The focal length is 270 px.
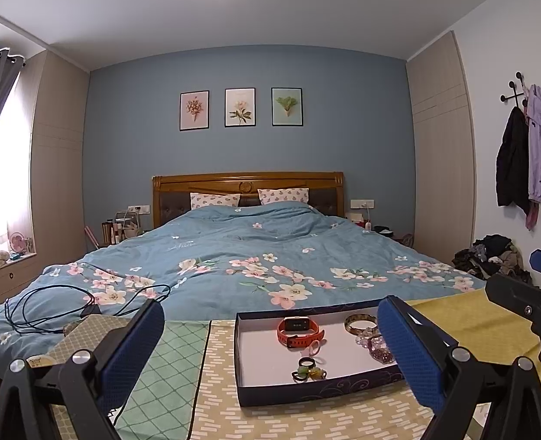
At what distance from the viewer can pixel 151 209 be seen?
2.454m

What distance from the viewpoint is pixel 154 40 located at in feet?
6.468

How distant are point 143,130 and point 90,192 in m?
0.903

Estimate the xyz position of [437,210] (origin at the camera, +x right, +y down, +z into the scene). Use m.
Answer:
(1.576, -0.092, 2.172)

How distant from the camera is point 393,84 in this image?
241.1 cm

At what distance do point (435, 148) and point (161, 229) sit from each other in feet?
8.115

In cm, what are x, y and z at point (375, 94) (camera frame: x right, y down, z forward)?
(109.9, -131.8, 242.0)

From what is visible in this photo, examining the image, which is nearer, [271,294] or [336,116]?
[271,294]

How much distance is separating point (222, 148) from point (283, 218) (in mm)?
950

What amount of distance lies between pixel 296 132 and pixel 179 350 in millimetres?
2366

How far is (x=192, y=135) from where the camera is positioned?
94.65 inches

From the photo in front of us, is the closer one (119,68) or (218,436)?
(218,436)

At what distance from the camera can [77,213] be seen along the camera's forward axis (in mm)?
2310

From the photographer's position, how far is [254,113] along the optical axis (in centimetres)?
240.5

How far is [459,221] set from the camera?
1.852 m

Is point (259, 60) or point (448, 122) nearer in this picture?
point (448, 122)

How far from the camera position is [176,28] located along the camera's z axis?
6.065 ft

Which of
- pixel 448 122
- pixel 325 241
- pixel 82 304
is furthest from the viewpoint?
pixel 448 122

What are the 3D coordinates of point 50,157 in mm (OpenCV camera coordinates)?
(-2065, -601, 1819)

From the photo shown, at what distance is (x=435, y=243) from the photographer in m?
2.208

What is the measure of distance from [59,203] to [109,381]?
2.809 m

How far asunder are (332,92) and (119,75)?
2.304m

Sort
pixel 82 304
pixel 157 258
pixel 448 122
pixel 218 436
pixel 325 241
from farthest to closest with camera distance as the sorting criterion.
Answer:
pixel 448 122 > pixel 325 241 > pixel 157 258 > pixel 82 304 > pixel 218 436
